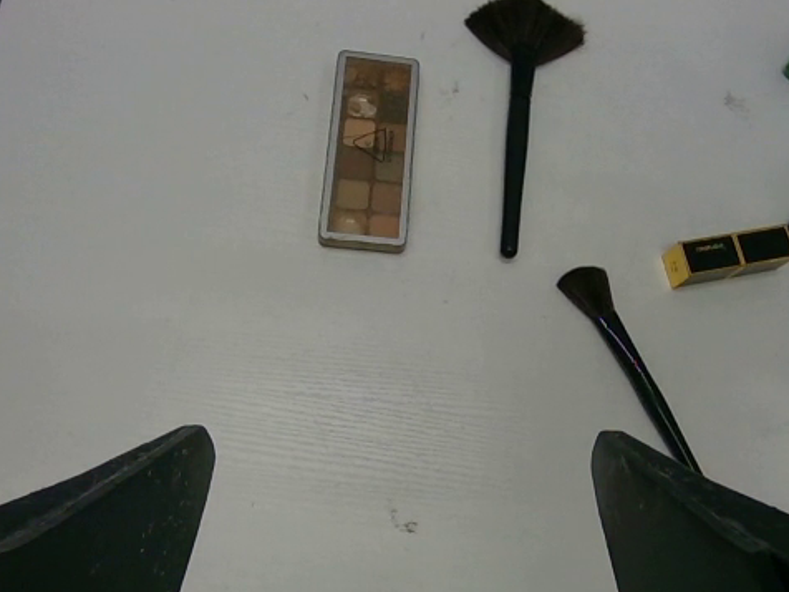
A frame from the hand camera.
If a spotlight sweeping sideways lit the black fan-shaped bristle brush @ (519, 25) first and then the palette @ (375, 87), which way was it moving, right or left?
left
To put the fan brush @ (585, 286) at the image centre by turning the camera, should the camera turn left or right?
right
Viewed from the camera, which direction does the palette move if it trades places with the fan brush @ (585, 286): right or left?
right
